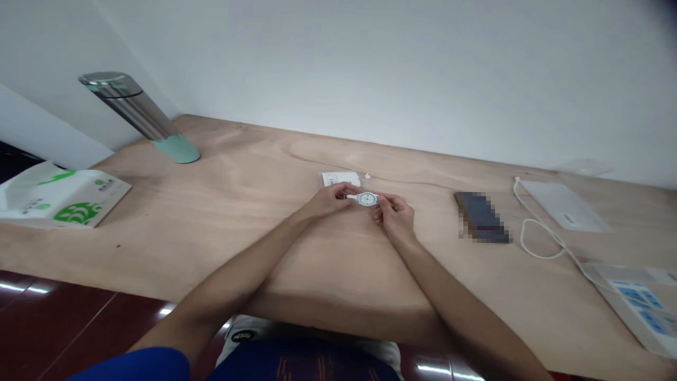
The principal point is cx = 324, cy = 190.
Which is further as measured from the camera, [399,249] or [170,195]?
[170,195]

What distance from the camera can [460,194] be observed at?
17.14 inches

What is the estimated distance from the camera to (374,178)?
46.2 cm

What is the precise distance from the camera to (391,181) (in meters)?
0.460

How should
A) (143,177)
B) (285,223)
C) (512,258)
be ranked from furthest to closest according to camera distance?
(143,177), (512,258), (285,223)

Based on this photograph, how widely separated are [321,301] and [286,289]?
6.2 centimetres

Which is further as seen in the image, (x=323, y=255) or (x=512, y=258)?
(x=512, y=258)

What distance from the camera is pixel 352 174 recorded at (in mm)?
441

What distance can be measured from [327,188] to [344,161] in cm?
19.0

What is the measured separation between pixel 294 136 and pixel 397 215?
1.459 ft

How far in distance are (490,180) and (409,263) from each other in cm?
46.1

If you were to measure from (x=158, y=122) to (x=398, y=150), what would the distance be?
0.613 meters

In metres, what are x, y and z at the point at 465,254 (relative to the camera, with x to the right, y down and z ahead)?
(0.290, 0.174, 0.344)

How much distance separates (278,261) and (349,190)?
230 millimetres

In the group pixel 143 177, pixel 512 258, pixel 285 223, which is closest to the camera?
pixel 285 223

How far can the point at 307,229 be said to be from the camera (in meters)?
0.345

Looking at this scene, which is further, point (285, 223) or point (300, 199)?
point (300, 199)

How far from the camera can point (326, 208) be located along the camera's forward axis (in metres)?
0.318

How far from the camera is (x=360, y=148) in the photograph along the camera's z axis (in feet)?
1.739

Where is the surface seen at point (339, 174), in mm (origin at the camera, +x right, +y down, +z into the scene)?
(38, -58, 440)

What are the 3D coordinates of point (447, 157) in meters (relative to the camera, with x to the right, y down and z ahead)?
(0.406, -0.146, 0.551)

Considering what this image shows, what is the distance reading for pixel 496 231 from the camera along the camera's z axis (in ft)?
1.229

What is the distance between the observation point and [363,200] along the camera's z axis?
366mm
